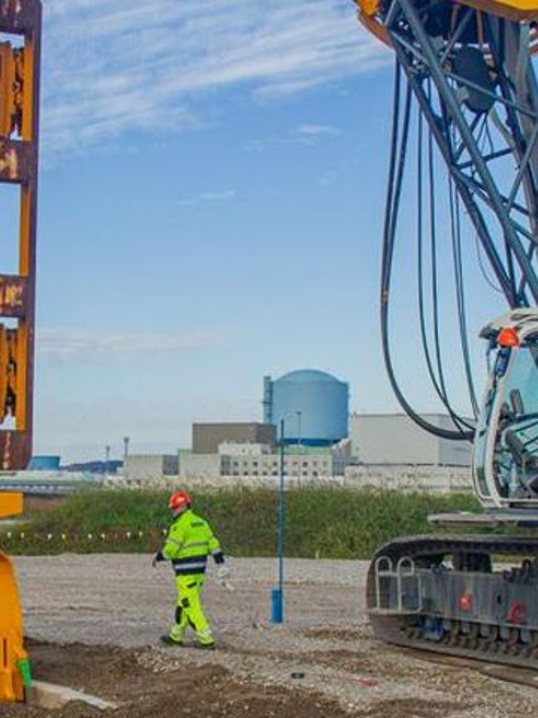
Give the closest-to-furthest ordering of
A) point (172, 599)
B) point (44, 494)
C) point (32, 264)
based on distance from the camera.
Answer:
1. point (32, 264)
2. point (172, 599)
3. point (44, 494)

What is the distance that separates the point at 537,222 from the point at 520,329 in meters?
3.27

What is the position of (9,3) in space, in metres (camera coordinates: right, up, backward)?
(-1.92, 2.63, -11.99)

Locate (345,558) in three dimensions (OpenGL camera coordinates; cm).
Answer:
(171, -443, -3603)

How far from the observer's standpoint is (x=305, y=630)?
61.3 ft

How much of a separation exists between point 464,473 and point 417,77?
136ft

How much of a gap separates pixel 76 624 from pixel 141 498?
2159cm

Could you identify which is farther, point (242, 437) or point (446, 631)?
point (242, 437)

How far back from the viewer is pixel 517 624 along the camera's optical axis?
52.1ft

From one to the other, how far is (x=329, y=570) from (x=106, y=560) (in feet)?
15.4

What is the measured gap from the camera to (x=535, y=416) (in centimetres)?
1528

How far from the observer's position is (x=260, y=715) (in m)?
10.9

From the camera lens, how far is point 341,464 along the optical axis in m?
68.7

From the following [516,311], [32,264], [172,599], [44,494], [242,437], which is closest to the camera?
[32,264]

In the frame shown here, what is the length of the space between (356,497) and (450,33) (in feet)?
68.4

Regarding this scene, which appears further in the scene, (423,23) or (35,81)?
(423,23)

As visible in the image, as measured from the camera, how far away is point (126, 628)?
18302 mm

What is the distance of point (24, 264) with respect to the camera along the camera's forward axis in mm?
11899

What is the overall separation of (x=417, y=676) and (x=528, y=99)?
738 centimetres

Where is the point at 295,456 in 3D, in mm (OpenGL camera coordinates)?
(1044, -3925, -64991)

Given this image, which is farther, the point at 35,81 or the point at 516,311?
the point at 516,311

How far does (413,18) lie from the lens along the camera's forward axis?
18.3 meters

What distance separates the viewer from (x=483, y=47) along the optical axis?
19086 millimetres
